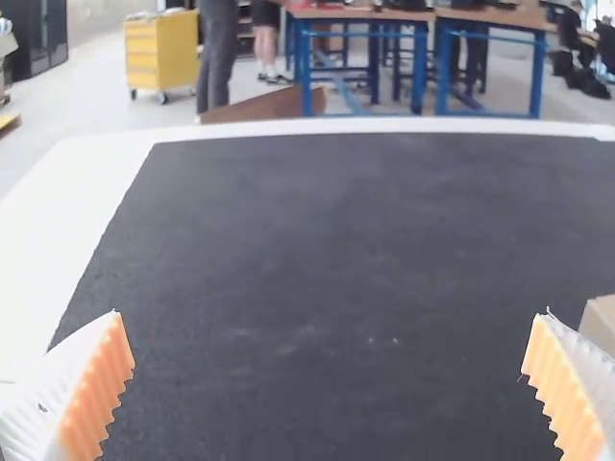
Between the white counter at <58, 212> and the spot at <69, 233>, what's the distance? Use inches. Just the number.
3.5
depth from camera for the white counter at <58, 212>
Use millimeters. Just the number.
665
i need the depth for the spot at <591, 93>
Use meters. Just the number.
5.588
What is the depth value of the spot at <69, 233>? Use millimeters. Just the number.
603
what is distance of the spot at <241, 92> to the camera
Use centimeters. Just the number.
475.3
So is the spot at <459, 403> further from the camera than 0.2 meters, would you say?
yes
